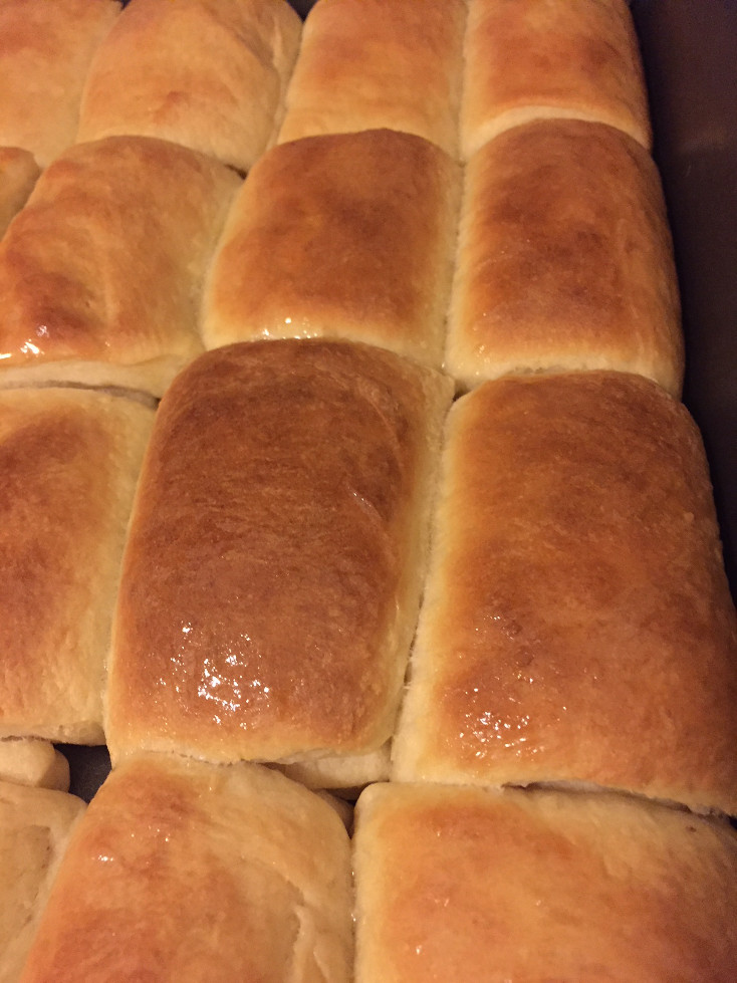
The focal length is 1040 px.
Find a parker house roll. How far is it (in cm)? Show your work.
Pixel: (277, 554)
Endpoints: (214, 759), (340, 343)
Size in pixels = √((340 - 214)² + (759 - 343)²) = 435 px
Physical size ≈ 7.5 cm
Distance = focal length · physical size / size in pixels = 1040 · 7.5 / 435 = 17.9 cm
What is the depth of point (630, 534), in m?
0.177
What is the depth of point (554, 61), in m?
0.238
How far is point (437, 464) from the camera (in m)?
0.199
